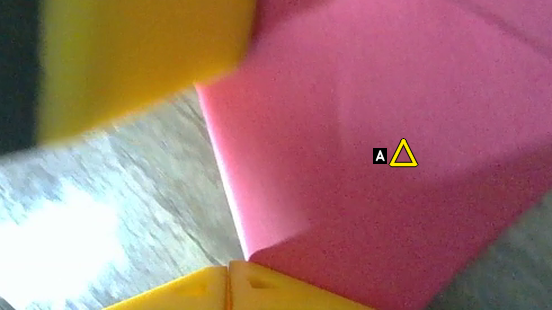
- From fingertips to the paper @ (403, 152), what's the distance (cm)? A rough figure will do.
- 5 centimetres.
